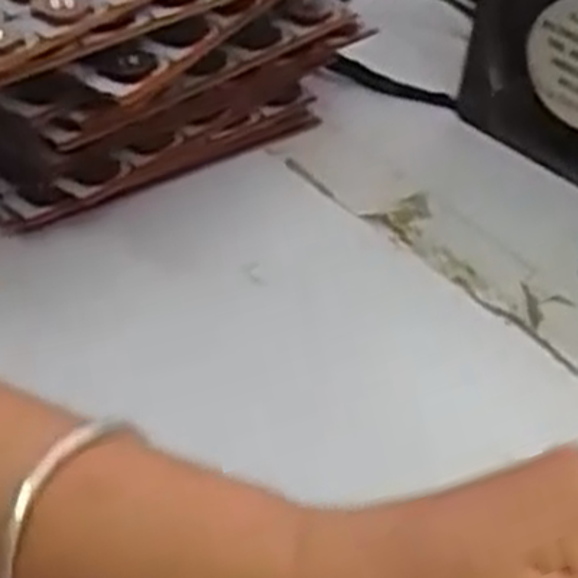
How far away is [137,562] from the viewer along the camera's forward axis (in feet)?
0.769

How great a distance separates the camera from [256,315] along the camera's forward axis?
1.388ft

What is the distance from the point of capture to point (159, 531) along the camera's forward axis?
0.776 feet

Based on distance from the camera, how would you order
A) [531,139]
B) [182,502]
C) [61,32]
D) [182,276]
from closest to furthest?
[182,502], [61,32], [182,276], [531,139]

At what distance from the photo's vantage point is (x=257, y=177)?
0.471 metres

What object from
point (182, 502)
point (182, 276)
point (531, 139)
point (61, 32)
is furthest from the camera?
point (531, 139)

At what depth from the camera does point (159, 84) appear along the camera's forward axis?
38.6 cm

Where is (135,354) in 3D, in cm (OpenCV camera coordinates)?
(-6.1, 2.6, 42.0)

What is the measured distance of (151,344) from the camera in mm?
423

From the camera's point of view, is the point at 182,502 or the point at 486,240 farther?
the point at 486,240

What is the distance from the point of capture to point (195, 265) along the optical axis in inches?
17.02

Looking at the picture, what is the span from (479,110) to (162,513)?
31.6 centimetres

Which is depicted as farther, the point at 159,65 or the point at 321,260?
the point at 321,260

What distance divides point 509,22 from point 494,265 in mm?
112

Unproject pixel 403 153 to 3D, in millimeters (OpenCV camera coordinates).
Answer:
(54, -63, 491)

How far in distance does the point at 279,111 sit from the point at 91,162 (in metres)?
0.094

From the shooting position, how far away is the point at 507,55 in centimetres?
47.3

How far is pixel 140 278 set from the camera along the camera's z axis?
431 millimetres

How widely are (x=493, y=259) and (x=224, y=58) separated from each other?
5.43 inches

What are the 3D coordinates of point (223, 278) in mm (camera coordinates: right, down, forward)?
(-27, -4, 429)

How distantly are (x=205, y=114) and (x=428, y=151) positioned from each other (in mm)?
109

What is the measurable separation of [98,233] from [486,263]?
16.0cm

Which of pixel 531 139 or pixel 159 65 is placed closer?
pixel 159 65
